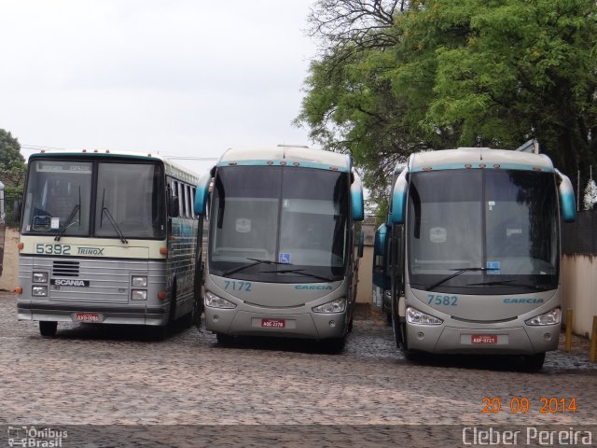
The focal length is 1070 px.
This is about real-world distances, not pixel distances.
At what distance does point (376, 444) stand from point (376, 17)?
39.9 metres

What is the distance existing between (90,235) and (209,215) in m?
2.01

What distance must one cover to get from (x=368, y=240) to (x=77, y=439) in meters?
31.7

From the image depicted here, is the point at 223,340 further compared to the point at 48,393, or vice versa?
the point at 223,340

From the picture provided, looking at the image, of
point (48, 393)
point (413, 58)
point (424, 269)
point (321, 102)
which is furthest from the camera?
point (321, 102)

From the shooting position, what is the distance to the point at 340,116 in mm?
48781

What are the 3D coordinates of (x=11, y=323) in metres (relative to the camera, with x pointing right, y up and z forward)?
(-6.07, -2.10, 22.72)

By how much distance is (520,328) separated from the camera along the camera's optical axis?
15.9 metres

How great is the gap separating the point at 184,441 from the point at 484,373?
313 inches

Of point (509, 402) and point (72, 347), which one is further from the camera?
point (72, 347)

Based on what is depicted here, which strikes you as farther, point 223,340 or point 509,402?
point 223,340

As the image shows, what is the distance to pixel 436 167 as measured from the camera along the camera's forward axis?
16766mm

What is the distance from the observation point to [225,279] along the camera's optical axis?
1733 cm

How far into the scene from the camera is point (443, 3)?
101ft

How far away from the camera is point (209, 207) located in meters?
18.1

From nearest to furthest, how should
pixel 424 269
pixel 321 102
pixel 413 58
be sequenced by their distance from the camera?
1. pixel 424 269
2. pixel 413 58
3. pixel 321 102

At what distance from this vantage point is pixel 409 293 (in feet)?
53.6

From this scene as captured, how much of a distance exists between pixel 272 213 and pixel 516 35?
13.7 metres

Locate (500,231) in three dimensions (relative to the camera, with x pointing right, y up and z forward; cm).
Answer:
(307, -12, 1633)

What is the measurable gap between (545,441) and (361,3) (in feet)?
129

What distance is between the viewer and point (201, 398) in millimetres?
11133

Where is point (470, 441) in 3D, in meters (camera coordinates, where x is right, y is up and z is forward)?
(1.45, -1.84, 9.06)

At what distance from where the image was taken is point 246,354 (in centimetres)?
1692
